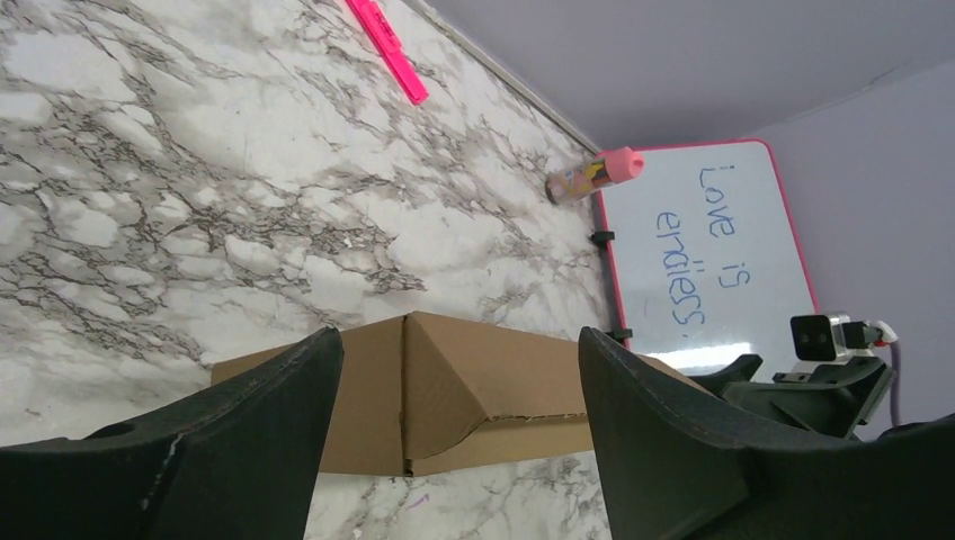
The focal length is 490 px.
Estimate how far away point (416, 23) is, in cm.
54.7
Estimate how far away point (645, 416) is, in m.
0.089
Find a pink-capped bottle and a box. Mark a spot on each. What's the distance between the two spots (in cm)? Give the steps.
Pink-capped bottle: pixel (615, 168), depth ≈ 62.5 cm
Box: pixel (458, 398), depth ≈ 16.5 cm
Difference across the image ≈ 25.4 cm
Depth difference = 62.5 - 16.5 = 46.0 cm
Total distance = √(difference across the image² + depth difference²) = √(25.4² + 46.0²) = 52.5 cm
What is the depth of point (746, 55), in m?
0.683
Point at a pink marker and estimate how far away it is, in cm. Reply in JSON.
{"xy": [392, 44], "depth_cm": 48.9}
